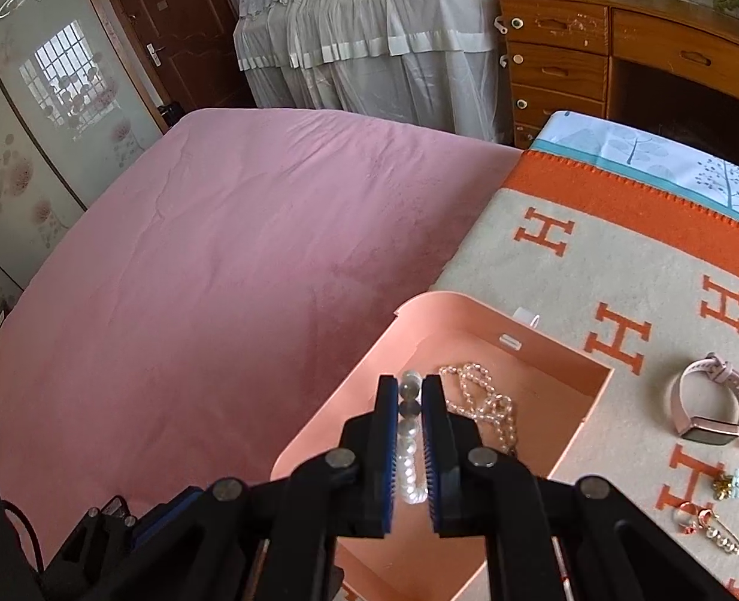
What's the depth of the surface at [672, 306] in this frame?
About 20.7 centimeters
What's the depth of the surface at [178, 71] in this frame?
About 217.8 centimeters
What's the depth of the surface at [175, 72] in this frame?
About 216.6 centimeters
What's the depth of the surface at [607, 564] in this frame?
About 4.1 centimeters
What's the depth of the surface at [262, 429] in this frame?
About 41.1 centimeters
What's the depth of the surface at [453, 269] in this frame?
About 29.5 centimeters
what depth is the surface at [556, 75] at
About 84.4 centimeters
